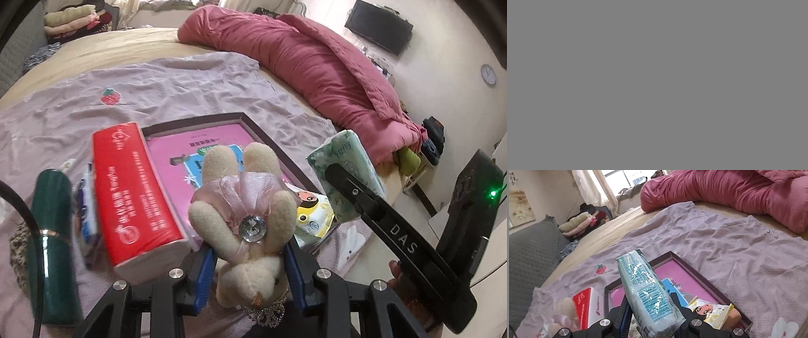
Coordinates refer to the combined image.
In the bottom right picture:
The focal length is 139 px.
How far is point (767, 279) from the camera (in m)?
0.21
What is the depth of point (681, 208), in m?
0.71
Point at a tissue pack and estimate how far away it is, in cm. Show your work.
Location: (648, 297)
Edges: (631, 308), (664, 287)
Apparent size = sqrt((664 - 631)**2 + (308 - 287)**2) = 39 px
Physical size ~ 2.6 cm
Depth = focal length * physical size / apparent size = 139 * 2.6 / 39 = 9.3 cm
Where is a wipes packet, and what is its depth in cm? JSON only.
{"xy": [708, 313], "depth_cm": 17.8}
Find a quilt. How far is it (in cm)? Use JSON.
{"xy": [733, 182], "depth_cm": 43.3}
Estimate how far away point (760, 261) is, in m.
0.24
